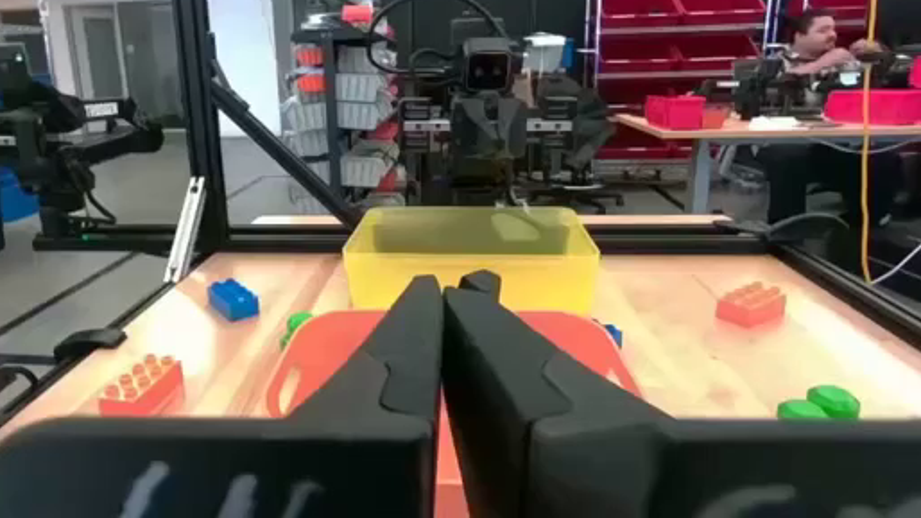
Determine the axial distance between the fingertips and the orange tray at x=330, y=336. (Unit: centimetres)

I'd say 25.3 centimetres.

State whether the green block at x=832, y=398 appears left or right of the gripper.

Confirmed: right.

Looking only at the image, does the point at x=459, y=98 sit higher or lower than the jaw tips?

In the image, the point at x=459, y=98 appears higher than the jaw tips.

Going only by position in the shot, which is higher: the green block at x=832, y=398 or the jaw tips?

The jaw tips are higher in the shot.

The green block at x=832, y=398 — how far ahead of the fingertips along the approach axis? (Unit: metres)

Roughly 0.197 metres.

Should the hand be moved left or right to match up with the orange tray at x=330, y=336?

Easy: left.

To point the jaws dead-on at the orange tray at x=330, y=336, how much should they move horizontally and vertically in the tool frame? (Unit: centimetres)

Move the gripper 4.4 centimetres to the left and 17.9 centimetres down.

